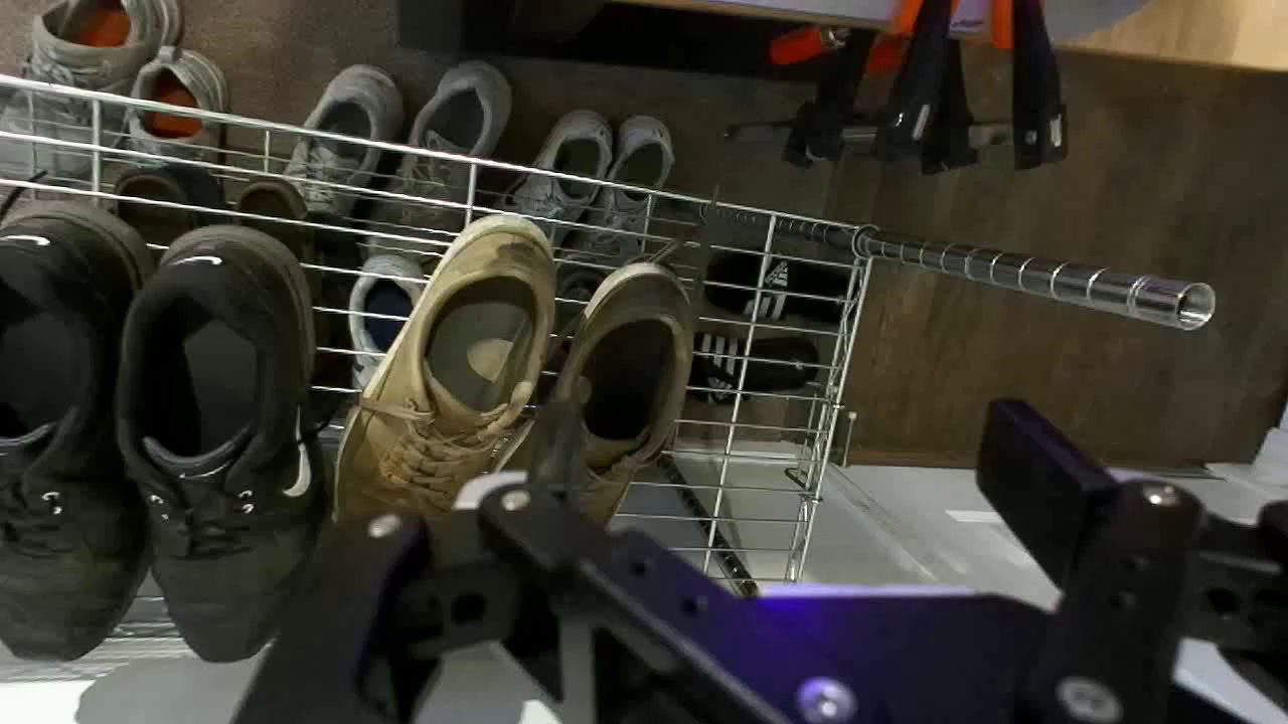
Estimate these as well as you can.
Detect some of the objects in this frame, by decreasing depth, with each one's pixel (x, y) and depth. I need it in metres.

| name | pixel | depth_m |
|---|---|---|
| black nike sneaker | [816, 292] | 1.158 |
| white sneaker | [645, 153] | 1.051 |
| white sneaker | [580, 144] | 1.024 |
| gray sneaker | [468, 113] | 0.983 |
| gray sneaker | [363, 102] | 0.937 |
| white sneaker | [193, 74] | 0.906 |
| brown shoe | [266, 197] | 0.894 |
| white sneaker | [389, 285] | 0.893 |
| gray sneaker | [86, 44] | 0.869 |
| orange black clamp | [805, 43] | 0.555 |
| brown shoe | [466, 362] | 0.533 |
| brown shoe | [631, 348] | 0.527 |
| black nike sneaker | [72, 559] | 0.476 |
| black nike sneaker | [217, 356] | 0.476 |

